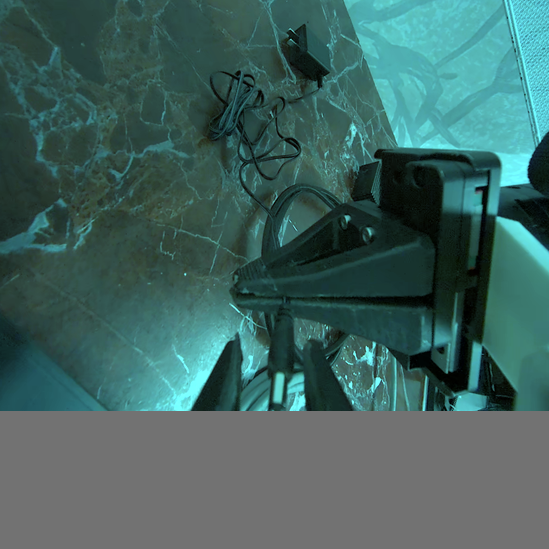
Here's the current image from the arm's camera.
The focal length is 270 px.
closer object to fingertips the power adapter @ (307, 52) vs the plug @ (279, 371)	The plug.
